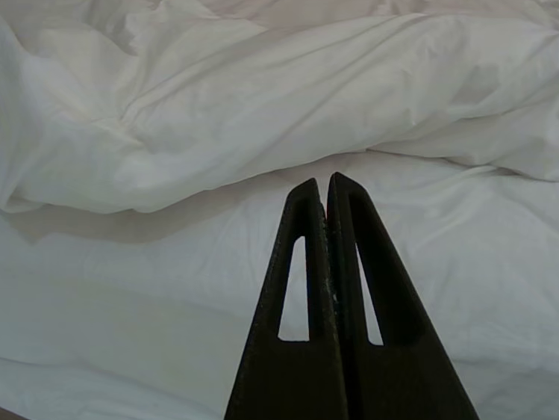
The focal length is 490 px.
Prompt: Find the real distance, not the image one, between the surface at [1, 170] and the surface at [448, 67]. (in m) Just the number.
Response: 0.476

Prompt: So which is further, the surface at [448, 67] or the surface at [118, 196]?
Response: surface at [448, 67]

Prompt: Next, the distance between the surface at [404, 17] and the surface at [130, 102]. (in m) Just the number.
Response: 0.356

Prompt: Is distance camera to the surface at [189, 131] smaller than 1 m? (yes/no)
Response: yes

